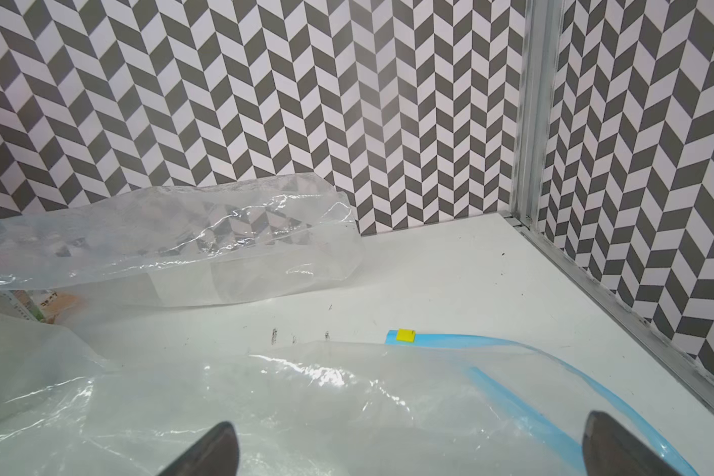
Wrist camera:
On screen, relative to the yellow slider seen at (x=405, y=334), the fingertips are lower.
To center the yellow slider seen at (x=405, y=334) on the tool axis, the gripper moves 1.4 centimeters to the right and 11.4 centimeters down.
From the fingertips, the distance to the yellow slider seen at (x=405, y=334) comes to 20.6 centimeters.
